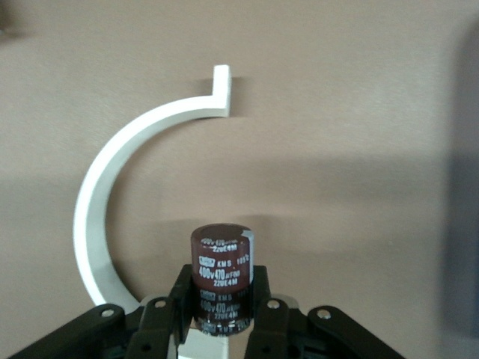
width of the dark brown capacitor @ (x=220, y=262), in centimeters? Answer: 3 cm or so.
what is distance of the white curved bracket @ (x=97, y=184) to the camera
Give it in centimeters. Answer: It's about 17 cm away.
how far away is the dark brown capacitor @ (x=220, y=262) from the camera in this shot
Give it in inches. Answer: Around 5 in.
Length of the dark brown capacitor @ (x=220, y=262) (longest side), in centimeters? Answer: Around 5 cm long.
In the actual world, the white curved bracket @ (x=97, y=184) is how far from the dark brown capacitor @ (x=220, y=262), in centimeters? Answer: Straight line: 9 cm.
